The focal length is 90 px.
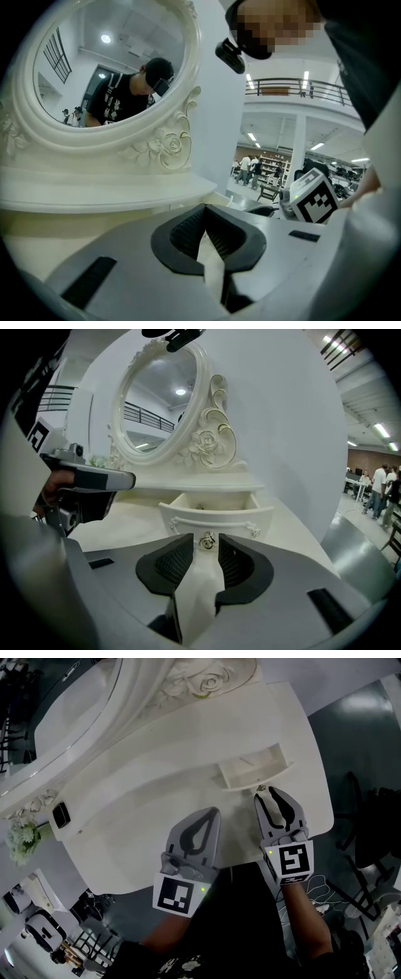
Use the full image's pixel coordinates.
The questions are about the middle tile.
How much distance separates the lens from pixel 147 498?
0.35 meters

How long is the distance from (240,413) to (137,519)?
0.43 metres

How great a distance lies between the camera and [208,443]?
248 millimetres

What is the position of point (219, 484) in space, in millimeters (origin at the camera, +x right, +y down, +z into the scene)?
(32, -7, 171)

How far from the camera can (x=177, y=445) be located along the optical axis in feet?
0.92

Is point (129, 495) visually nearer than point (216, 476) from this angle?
No

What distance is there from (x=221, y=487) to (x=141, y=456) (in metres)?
0.35

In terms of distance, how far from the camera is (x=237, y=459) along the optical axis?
0.25 meters

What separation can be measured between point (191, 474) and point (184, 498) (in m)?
0.14

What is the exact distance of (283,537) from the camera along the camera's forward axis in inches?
5.59

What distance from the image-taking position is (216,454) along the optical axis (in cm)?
26.1

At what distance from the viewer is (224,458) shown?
0.855ft

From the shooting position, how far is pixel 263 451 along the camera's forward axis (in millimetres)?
242

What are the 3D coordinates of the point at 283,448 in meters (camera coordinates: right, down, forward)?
(0.243, -0.124, 0.222)

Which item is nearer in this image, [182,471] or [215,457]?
[215,457]

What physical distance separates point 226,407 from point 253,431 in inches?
4.28

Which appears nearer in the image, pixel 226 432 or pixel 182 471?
pixel 226 432

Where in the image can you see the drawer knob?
(207,541)
